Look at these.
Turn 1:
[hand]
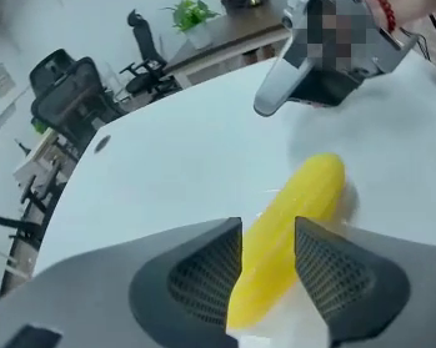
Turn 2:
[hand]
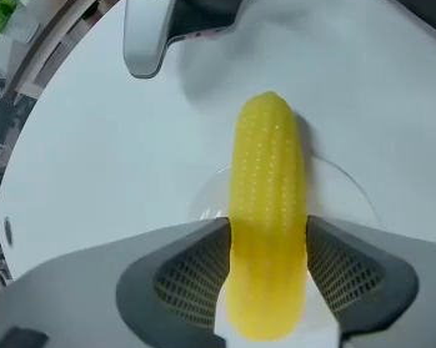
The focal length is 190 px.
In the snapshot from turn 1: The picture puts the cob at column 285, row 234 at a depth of 13.3 cm.
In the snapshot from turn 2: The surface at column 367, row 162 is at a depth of 12.8 cm.
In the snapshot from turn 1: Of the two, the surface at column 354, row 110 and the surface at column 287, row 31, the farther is the surface at column 287, row 31.
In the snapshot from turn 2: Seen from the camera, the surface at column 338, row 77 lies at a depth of 13.3 cm.
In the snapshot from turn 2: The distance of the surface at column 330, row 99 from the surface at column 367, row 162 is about 6.7 cm.
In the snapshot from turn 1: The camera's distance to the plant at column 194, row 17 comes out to 60.1 cm.
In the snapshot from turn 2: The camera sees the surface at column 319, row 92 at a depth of 14.1 cm.
